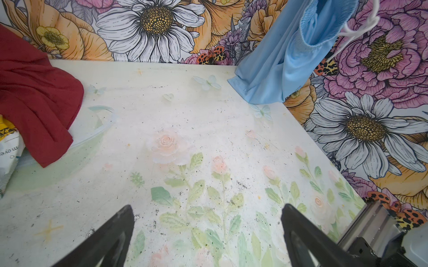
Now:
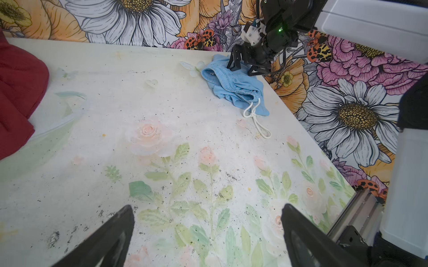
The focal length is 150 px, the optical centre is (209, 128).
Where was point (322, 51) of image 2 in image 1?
[328, 65]
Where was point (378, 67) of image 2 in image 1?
[384, 82]
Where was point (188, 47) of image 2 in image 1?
[200, 62]
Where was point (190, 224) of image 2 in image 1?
[204, 228]
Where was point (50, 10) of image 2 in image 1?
[84, 35]
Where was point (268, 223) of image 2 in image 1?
[277, 231]
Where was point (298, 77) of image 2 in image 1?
[305, 89]
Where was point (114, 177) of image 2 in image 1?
[138, 182]
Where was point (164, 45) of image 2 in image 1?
[178, 61]
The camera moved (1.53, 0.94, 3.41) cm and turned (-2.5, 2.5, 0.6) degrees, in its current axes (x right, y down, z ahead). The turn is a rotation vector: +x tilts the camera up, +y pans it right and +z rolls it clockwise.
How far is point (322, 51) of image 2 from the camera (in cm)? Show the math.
Same point in image 1: (328, 65)
Lens distortion: small, but non-square pixels can throw off triangulation
Estimated depth ≈ 57.4 cm
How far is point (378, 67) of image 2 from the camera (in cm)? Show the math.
Same point in image 1: (384, 82)
Lens distortion: small
Corrected for the turn = (384, 82) rotated by (2.5, -2.5, -0.6) degrees = (371, 75)
Shift in y = 75 - 67 = 8 px, too small to triangulate
Estimated depth ≈ 46.3 cm
